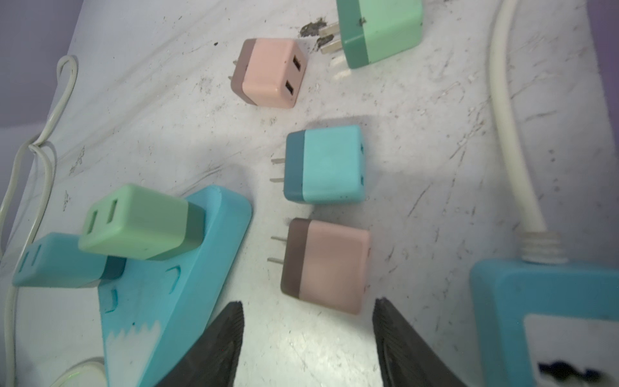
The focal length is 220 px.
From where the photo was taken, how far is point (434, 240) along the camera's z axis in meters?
0.119

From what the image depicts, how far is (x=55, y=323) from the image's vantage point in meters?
0.263

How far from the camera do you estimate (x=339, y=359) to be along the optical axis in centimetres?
12.8

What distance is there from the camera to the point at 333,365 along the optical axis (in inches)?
5.06

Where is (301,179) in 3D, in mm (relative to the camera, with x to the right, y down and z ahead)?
(-3, -4, 127)

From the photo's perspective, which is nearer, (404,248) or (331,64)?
(404,248)

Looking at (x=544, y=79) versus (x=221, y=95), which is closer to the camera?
(x=544, y=79)

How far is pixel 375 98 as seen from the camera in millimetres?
145

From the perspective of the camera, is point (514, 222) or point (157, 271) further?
point (157, 271)

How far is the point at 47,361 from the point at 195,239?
1.032ft

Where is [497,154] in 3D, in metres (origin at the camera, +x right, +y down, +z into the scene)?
(0.100, -0.016, 0.113)

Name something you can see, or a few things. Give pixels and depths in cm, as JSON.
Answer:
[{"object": "blue triangular socket", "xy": [187, 268], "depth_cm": 13.4}, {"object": "pink-and-brown plug", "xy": [326, 264], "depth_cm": 11.3}, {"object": "light-blue strip", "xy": [542, 318], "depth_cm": 7.5}, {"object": "green plug", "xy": [134, 227], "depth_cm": 10.2}, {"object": "blue plug", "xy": [56, 264], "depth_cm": 13.3}]

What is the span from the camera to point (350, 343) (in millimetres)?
127

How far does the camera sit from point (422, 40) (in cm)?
13.9

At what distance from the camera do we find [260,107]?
0.609 feet

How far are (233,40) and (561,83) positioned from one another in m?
0.241

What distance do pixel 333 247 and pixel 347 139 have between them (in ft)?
0.182

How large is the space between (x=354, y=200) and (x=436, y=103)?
2.90 inches
